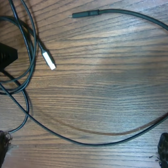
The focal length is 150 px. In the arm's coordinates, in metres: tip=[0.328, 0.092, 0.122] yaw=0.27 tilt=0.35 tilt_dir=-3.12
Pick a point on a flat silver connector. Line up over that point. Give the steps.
Flat silver connector: at (48, 60)
Where the gripper would land: (117, 79)
Gap right in the picture: about -0.107 m
Gap up in the picture: about 0.020 m
Picture right, in the arm's axes = (cos(yaw), sin(yaw)) = (cos(0.27), sin(0.27)) = (0.964, 0.267)
Picture up, in the arm's axes = (-sin(yaw), cos(yaw)) = (-0.267, 0.964)
Move = gap right * picture right + gap up * picture up = -0.107 * (0.964, 0.267) + 0.020 * (-0.267, 0.964) = (-0.108, -0.009) m
New position = tip + move = (0.328, 0.092) + (-0.108, -0.009) = (0.220, 0.083) m
Distance to move = sqrt((-0.108)^2 + (-0.009)^2) = 0.108 m
Lined up already (within 0.02 m)? 0.108 >= 0.02, so no
